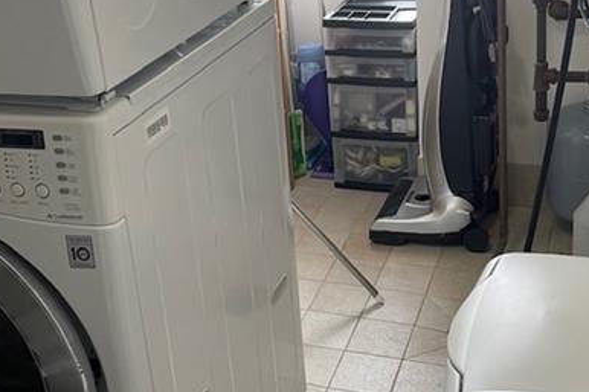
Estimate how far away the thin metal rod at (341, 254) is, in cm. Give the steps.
Opposite edges: (293, 198), (380, 305)
Real span: about 39.1 cm
Span in pixels = sqrt((380 - 293)^2 + (305 - 198)^2) = 138 px
Focal length: about 880 px
Depth = focal length * real span / span in pixels = 880 * 39.1 / 138 = 249.3 cm
